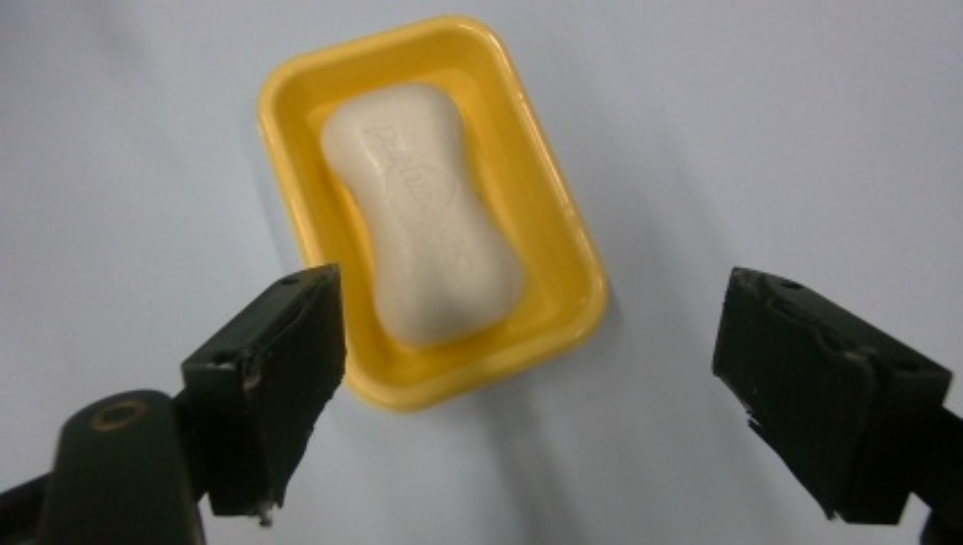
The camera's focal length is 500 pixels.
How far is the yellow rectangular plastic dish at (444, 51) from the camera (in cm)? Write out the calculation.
True size ~ 12.9 cm
Edges: (372, 37), (495, 379)
Size in the image = sqrt((495 - 372)**2 + (379 - 37)**2) = 363 px
Distance = focal length * true size / size in the image = 500 * 12.9 / 363 = 17.8 cm
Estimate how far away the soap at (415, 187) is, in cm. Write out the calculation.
True size ~ 8.7 cm
Edges: (382, 90), (465, 335)
Size in the image = sqrt((465 - 382)**2 + (335 - 90)**2) = 259 px
Distance = focal length * true size / size in the image = 500 * 8.7 / 259 = 16.8 cm
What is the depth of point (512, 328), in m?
0.176
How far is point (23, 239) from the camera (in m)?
0.189
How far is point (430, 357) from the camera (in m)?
0.164
